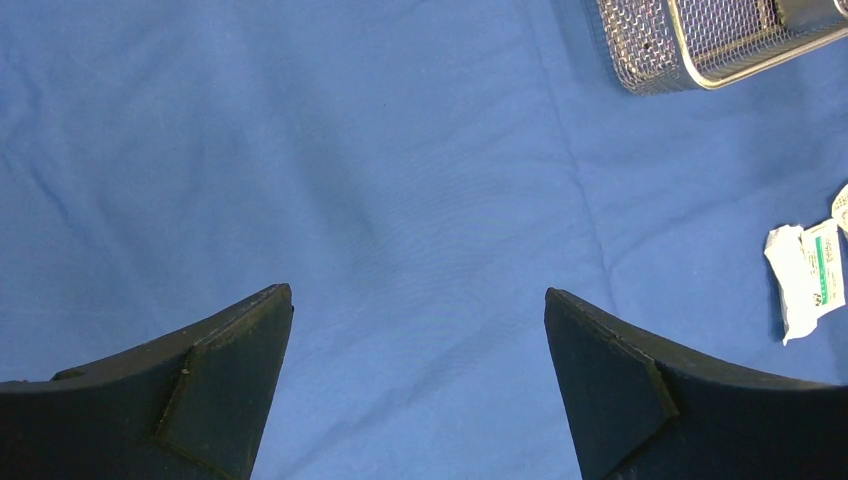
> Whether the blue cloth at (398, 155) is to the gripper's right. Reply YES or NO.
NO
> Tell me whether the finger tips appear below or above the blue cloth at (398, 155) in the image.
below
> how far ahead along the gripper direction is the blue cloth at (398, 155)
146 mm
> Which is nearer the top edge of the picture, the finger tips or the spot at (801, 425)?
the finger tips
